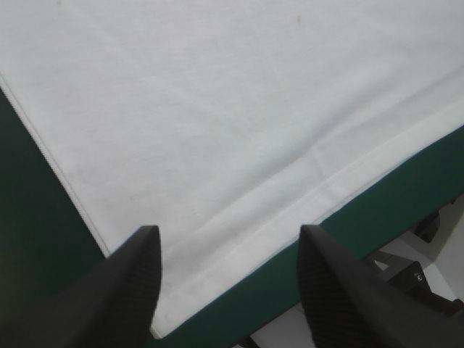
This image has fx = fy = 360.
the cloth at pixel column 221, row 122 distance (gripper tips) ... 14.1 centimetres.
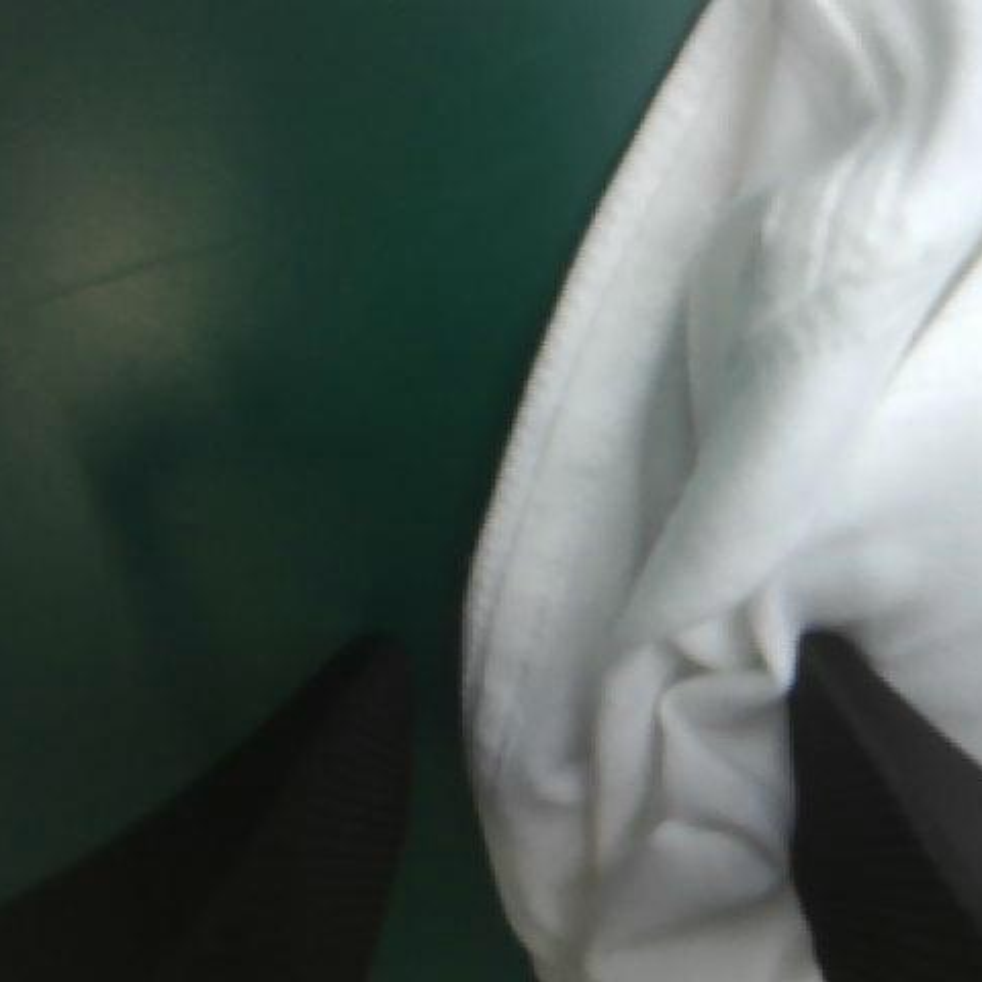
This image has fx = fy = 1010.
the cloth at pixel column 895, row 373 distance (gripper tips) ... 5.4 centimetres.
